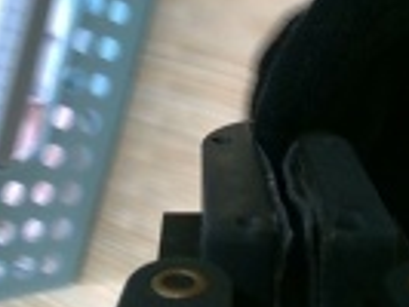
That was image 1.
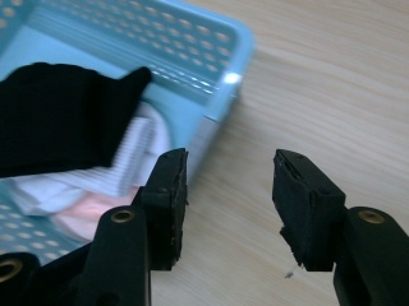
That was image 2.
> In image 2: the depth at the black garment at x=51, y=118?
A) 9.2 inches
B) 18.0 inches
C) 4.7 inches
A
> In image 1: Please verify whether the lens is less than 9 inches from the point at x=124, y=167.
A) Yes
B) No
B
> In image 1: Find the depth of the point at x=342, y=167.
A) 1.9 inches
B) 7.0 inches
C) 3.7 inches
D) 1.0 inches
C
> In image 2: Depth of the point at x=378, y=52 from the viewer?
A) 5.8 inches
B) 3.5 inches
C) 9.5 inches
C
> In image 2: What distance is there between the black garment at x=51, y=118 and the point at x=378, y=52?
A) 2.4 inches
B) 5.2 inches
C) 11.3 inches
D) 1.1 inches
C
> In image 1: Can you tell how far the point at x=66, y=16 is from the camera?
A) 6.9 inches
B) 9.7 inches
B
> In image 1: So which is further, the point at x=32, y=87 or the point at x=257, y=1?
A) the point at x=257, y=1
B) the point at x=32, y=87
A
